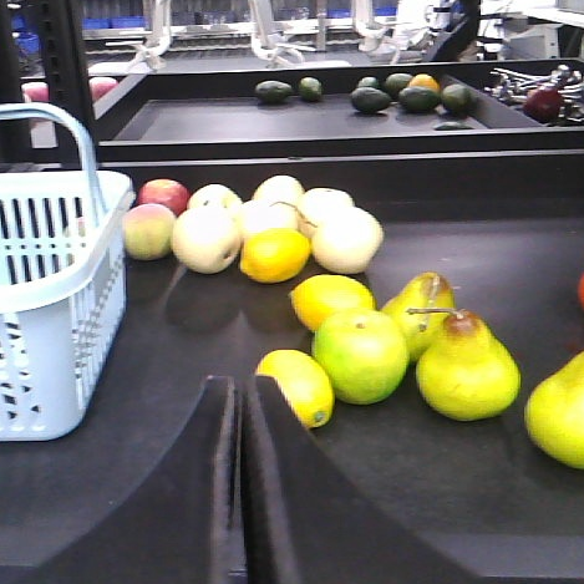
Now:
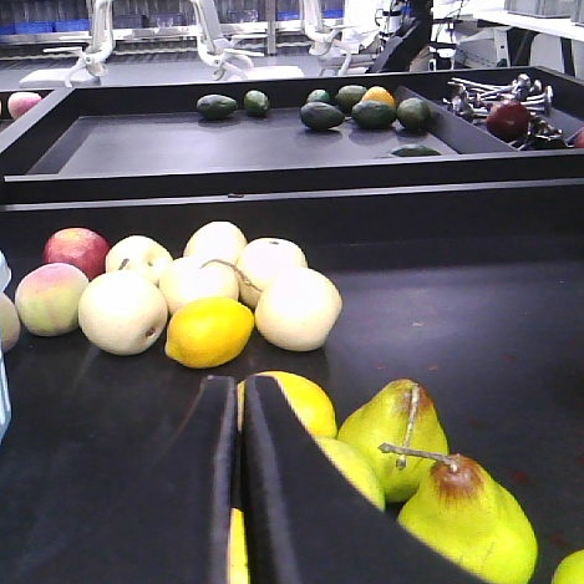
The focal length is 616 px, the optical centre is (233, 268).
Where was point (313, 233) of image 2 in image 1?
[361, 191]
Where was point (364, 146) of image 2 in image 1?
[408, 126]
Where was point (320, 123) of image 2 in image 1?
[369, 106]
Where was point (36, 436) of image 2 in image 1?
[144, 321]
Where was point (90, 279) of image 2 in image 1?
[178, 215]
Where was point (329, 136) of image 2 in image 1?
[377, 118]
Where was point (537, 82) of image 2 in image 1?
[576, 73]
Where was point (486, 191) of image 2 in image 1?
[512, 157]
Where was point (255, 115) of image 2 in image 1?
[309, 100]
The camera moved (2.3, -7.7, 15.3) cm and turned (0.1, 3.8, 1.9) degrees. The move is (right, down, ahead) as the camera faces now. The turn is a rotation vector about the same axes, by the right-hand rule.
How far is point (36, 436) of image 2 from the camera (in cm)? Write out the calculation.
In image 1: (144, 321)
Lens distortion: small
Without the rotation = (144, 321) rotated by (-0.1, -3.8, -1.9) degrees = (104, 326)
Parallax in y = 326 - 436 = -110 px
Pixels from centre = 326 - 268 = 58 px
Depth = (focal length * move down - pixels from centre * move ahead) / parallax = (616 * (-7.7) - 58 * 15.3) / (-110) = (-4743.2 - 887.4) / (-110) = -5630.6 / (-110) = 51.2 cm
